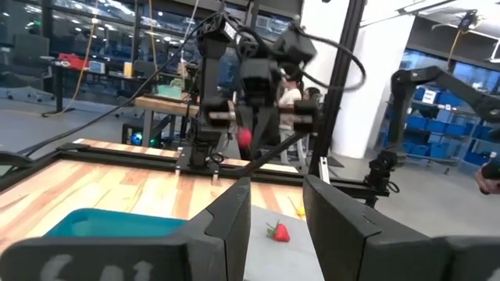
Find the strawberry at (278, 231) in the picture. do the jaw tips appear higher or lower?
The jaw tips are higher in the picture.

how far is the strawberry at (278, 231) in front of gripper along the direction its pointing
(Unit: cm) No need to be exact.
Roughly 31 centimetres ahead of the tips.

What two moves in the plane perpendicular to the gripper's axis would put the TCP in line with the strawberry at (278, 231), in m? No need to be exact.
Shift 0.04 metres right and 0.28 metres down.

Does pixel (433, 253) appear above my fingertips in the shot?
No.

